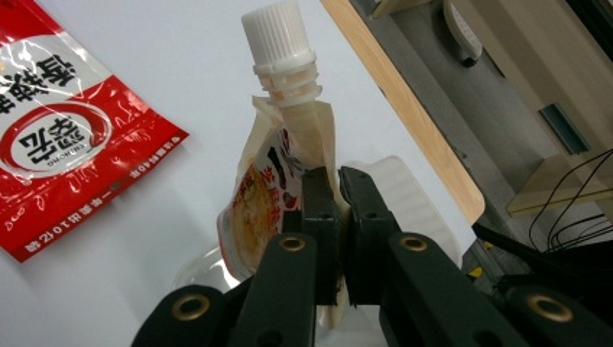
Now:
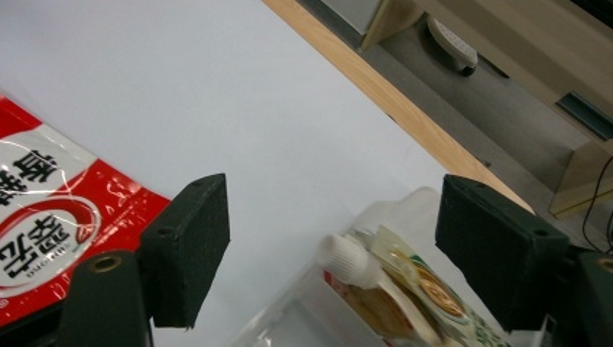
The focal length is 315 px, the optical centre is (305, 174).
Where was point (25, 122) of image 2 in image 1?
[47, 25]
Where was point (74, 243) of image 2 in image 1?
[88, 146]
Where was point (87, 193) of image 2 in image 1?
[101, 104]
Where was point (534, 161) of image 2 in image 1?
[506, 161]
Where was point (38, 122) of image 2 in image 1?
[59, 28]
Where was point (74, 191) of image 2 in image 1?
[90, 101]
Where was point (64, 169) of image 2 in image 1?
[80, 78]
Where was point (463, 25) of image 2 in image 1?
[475, 15]
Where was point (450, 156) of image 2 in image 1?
[426, 138]
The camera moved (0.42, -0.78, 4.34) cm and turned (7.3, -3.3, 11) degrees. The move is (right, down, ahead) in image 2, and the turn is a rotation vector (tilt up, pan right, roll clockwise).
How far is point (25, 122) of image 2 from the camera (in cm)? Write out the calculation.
In image 1: (47, 25)
Lens distortion: small
Without the rotation = (47, 25) rotated by (-7.3, 3.3, -11) degrees = (67, 122)
Shift in x = 67 − 25 = 42 px
Pixels from centre = 67 − 305 = -238 px
Depth = (focal length × move right − pixels from centre × move ahead) ÷ shift = (315 × 0.42 − (-238) × 4.34) ÷ 42 = (132.3 − (-1032.92)) ÷ 42 = 1165.22 ÷ 42 = 27.7 cm
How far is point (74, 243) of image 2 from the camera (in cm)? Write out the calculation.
In image 1: (88, 146)
Lens distortion: small
Without the rotation = (88, 146) rotated by (-7.3, 3.3, -11) degrees = (115, 225)
Shift in x = 115 − 74 = 41 px
Pixels from centre = 115 − 305 = -190 px
Depth = (focal length × move right − pixels from centre × move ahead) ÷ shift = (315 × 0.42 − (-190) × 4.34) ÷ 41 = (132.3 − (-824.6)) ÷ 41 = 956.9 ÷ 41 = 23.3 cm
